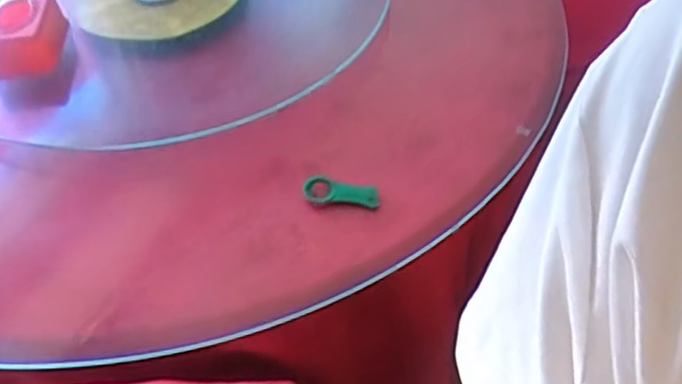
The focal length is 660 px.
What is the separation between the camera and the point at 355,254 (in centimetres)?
89.1

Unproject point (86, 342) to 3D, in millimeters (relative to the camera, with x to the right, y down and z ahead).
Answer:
(-308, 183, 801)

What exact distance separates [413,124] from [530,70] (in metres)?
0.304

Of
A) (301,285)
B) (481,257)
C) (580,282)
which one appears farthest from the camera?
(481,257)

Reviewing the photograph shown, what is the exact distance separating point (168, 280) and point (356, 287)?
256 millimetres

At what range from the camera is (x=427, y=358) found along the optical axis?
3.391 feet

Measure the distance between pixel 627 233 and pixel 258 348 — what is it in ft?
2.215

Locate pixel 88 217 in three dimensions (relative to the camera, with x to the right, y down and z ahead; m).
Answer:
(-0.379, 0.038, 0.996)

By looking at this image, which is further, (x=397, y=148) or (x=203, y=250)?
(x=397, y=148)

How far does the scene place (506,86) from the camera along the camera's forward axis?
1.217 meters

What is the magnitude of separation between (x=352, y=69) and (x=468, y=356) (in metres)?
0.788

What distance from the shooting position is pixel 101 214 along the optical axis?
1001 mm

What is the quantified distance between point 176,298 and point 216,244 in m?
0.095

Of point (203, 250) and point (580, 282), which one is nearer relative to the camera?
point (580, 282)

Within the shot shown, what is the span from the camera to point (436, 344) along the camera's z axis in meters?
1.024

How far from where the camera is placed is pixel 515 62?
1238 mm

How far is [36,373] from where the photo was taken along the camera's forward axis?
800 mm

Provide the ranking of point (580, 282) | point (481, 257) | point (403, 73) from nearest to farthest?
point (580, 282) < point (481, 257) < point (403, 73)

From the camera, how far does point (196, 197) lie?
3.286 ft

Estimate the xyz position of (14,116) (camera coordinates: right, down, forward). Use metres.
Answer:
(-0.555, -0.129, 1.124)

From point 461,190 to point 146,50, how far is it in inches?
25.67

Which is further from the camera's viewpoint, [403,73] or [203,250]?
[403,73]

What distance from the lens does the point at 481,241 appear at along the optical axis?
3.225ft
